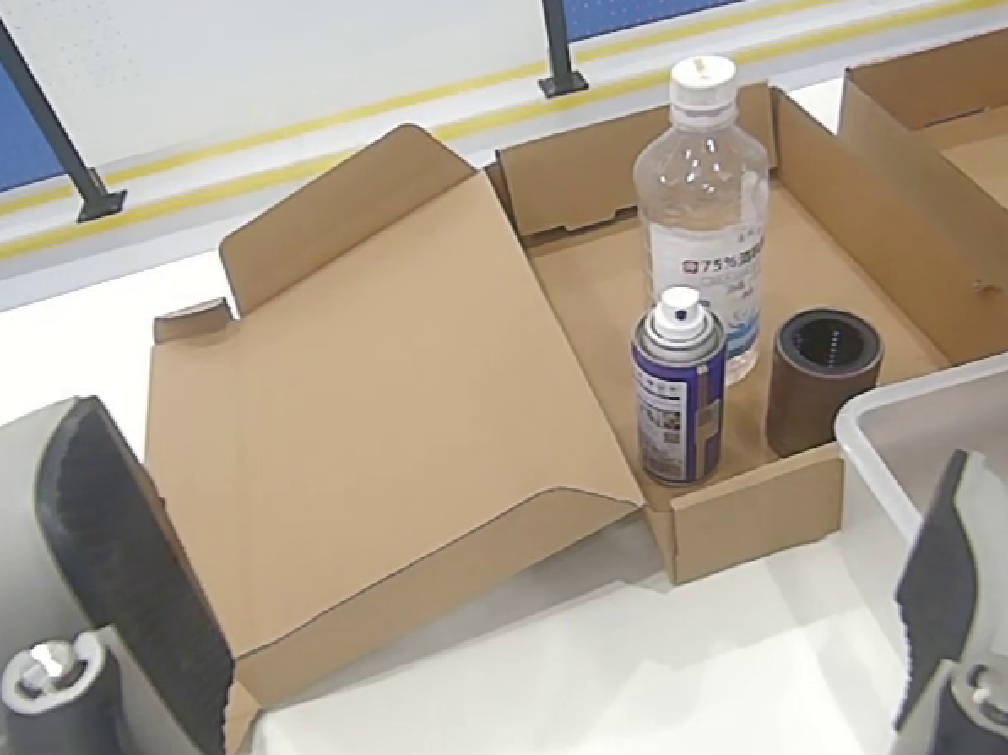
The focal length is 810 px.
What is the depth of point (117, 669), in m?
0.082
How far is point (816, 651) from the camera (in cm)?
36.5
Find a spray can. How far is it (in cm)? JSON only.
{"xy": [677, 347], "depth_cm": 36.7}
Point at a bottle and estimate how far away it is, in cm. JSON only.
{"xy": [701, 179], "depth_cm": 37.9}
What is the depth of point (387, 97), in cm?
251.9
